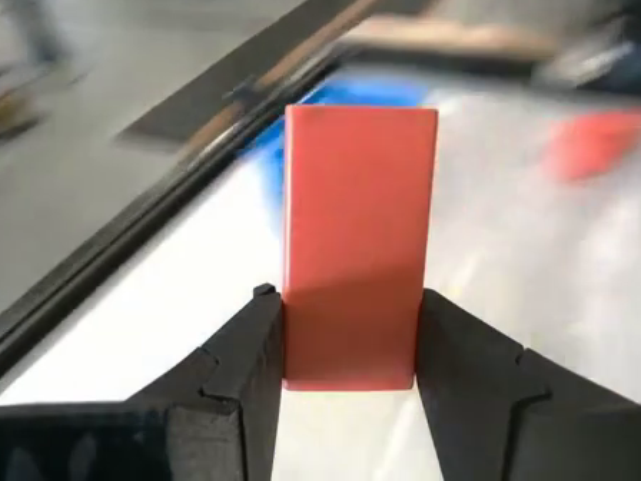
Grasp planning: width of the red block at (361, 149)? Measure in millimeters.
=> 28
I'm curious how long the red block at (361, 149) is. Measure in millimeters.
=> 58
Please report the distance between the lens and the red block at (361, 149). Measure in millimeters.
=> 90
